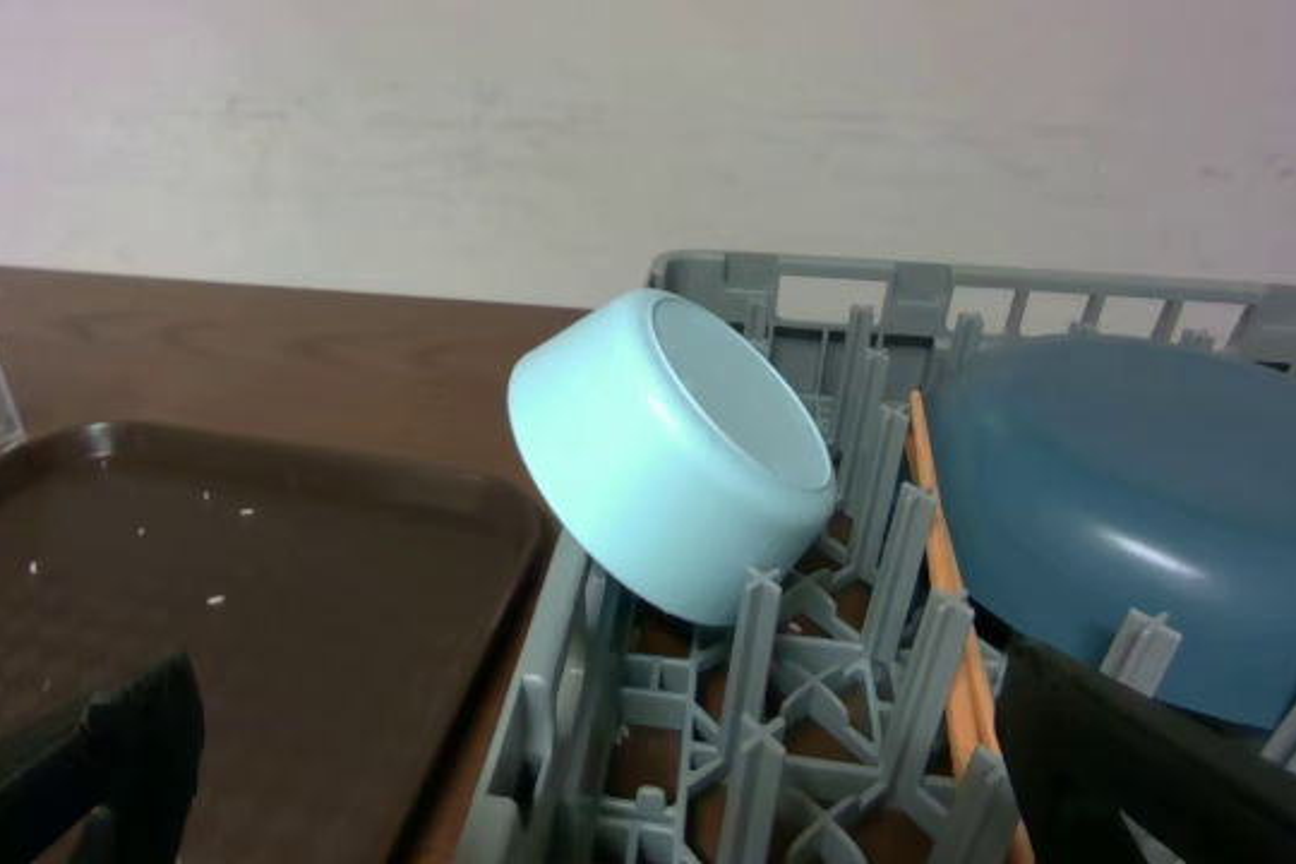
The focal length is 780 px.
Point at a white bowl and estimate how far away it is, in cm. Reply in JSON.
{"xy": [666, 433], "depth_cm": 21.9}
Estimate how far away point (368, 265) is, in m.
0.650
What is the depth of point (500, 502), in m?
0.400
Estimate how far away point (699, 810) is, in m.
0.253
